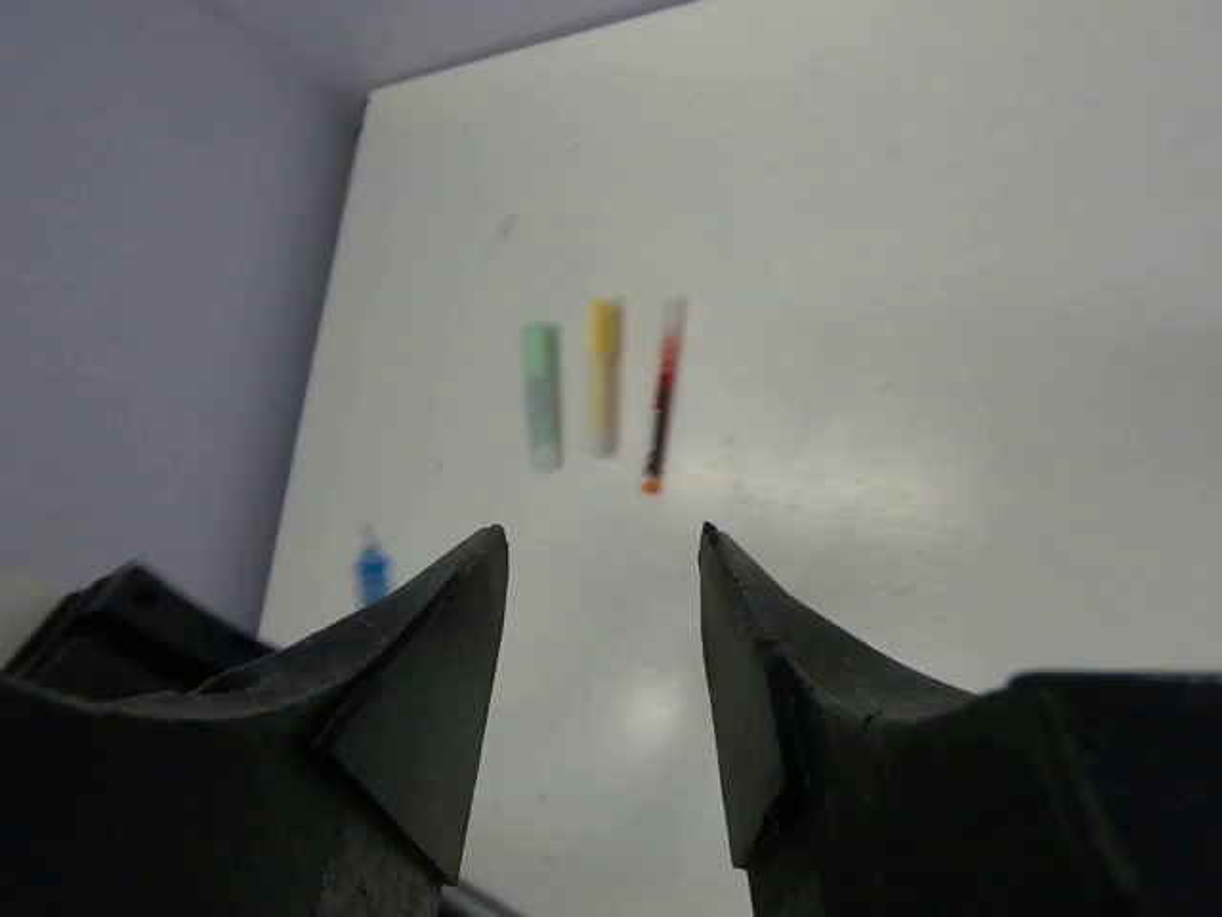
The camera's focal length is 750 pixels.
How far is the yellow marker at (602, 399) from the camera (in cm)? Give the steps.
Real size ≈ 11.5 cm
Edges: (601, 455), (605, 301)
Apparent size = sqrt((605 - 601)^2 + (455 - 301)^2) = 154 px
Depth = focal length * real size / apparent size = 750 * 11.5 / 154 = 56.0 cm
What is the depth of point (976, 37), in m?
0.451
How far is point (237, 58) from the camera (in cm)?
73.6
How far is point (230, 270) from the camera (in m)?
0.749
